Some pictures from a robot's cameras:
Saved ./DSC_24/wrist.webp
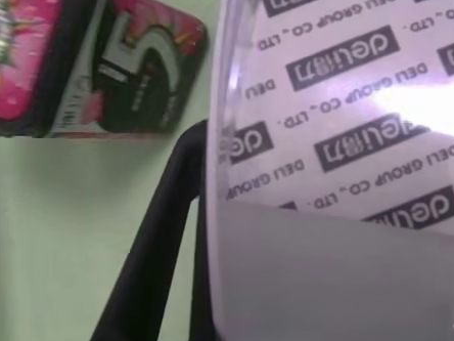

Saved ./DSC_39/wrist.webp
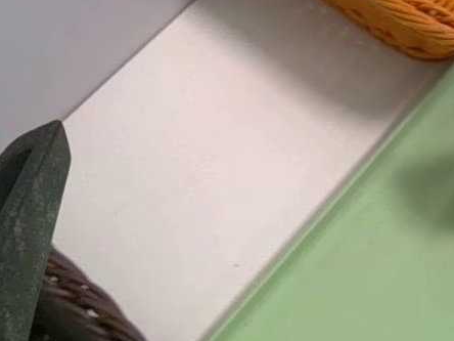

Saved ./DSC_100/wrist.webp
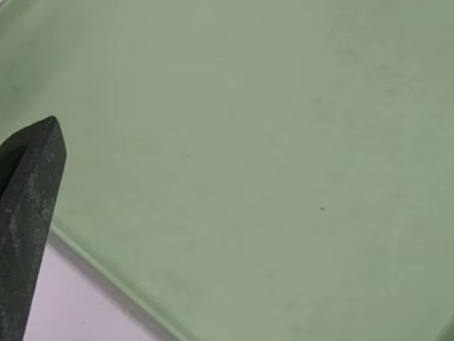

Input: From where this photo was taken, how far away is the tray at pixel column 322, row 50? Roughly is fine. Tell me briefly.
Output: The camera is 0.33 meters from the tray at pixel column 322, row 50.
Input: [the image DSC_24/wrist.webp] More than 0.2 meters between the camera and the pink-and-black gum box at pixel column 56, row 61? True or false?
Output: false
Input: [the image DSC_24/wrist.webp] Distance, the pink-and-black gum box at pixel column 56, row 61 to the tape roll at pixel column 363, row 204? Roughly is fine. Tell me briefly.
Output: About 0.10 meters apart.
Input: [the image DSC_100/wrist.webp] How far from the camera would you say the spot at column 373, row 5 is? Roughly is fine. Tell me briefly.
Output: It's 0.34 meters away.
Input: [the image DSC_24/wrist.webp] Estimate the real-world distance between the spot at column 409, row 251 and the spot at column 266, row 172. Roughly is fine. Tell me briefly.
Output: Roughly 0.02 meters in a straight line.
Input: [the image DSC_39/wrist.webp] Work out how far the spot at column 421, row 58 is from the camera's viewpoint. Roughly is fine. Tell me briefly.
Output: I'd say 0.41 meters.
